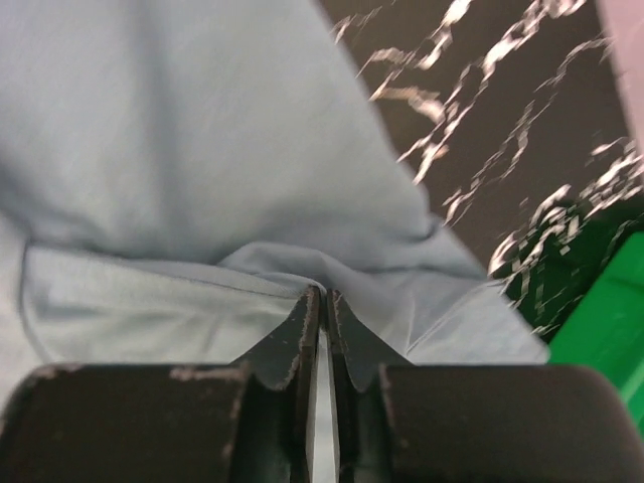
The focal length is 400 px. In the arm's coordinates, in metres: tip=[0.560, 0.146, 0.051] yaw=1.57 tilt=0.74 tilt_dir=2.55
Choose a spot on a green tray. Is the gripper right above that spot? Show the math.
Green tray: at (603, 353)
Where the gripper would land: (288, 270)
Gap right in the picture ≈ 0.211 m
Gap up in the picture ≈ -0.085 m
Picture right, in the arm's axes = (cos(yaw), sin(yaw)) = (cos(1.57), sin(1.57)) = (0.001, 1.000)
Picture up, in the arm's axes = (-sin(yaw), cos(yaw)) = (-1.000, 0.001)
Move = gap right * picture right + gap up * picture up = 0.211 * (0.001, 1.000) + (-0.085) * (-1.000, 0.001) = (0.085, 0.211) m
Goal = tip + move = (0.560, 0.146) + (0.085, 0.211) = (0.645, 0.357) m
Length of the move = sqrt(0.085^2 + 0.211^2) = 0.227 m
Lined up (within 0.02 m)? 0.227 >= 0.02, so no
